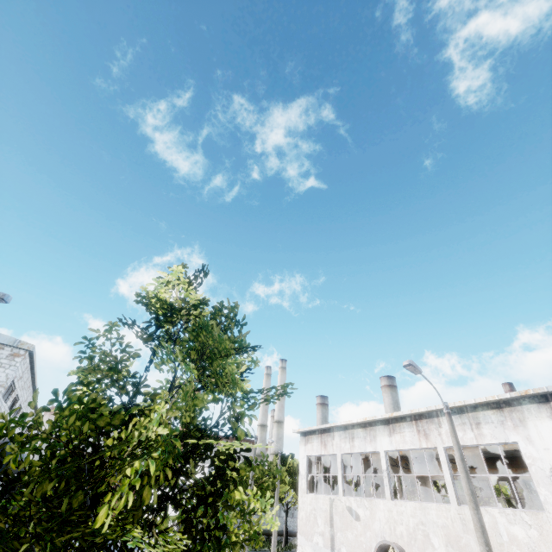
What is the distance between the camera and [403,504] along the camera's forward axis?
16.4 meters

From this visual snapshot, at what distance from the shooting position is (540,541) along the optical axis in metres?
11.6

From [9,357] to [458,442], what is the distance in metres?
25.1

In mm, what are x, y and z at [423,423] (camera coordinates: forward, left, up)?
(17328, -9287, -9287)

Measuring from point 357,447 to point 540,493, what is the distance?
10471 mm

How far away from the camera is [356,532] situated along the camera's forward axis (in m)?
18.0

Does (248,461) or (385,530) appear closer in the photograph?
(248,461)

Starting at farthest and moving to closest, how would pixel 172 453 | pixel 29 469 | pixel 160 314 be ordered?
pixel 160 314
pixel 172 453
pixel 29 469

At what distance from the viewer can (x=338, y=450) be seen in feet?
71.2

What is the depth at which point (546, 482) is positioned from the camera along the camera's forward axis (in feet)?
39.9

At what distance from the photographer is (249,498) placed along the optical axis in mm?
5125

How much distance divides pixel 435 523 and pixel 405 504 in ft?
5.88

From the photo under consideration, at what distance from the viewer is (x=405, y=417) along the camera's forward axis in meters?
18.4

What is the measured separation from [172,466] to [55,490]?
4.41ft

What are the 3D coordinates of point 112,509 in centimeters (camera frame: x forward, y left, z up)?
(314, 186, -265)

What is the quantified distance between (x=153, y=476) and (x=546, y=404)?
58.5 feet

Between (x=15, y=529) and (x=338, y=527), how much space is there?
22.8 meters

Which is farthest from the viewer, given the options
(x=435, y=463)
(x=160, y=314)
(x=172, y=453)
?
(x=435, y=463)

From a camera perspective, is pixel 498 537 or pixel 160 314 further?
pixel 498 537

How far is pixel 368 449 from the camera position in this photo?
1964 centimetres

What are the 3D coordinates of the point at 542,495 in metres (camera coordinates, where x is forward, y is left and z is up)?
(12.11, -11.67, -9.63)

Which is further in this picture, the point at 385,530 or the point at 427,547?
the point at 385,530

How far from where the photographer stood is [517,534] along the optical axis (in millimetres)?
12227
